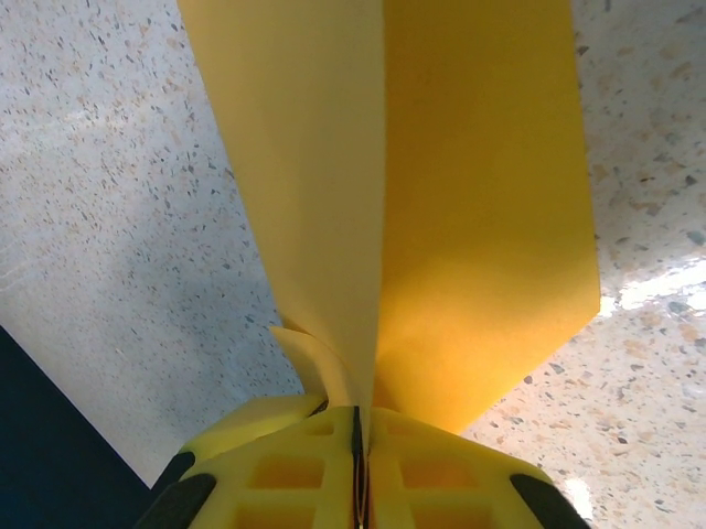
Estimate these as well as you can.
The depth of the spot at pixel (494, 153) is 0.086 meters.
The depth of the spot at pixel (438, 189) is 0.095 meters.
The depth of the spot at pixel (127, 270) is 0.233 meters.
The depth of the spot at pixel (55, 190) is 0.232 meters.
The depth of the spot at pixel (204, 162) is 0.148 meters.
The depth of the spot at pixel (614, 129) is 0.077 meters.
